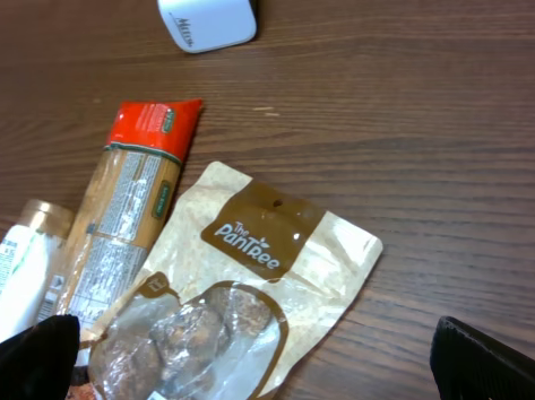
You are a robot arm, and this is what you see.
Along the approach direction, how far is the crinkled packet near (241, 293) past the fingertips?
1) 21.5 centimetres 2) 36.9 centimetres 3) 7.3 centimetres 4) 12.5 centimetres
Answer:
4)
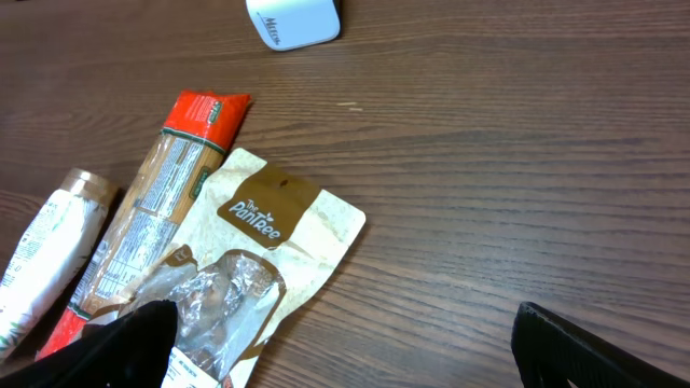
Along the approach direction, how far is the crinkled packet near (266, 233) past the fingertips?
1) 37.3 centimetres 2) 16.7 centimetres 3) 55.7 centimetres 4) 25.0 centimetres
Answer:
2)
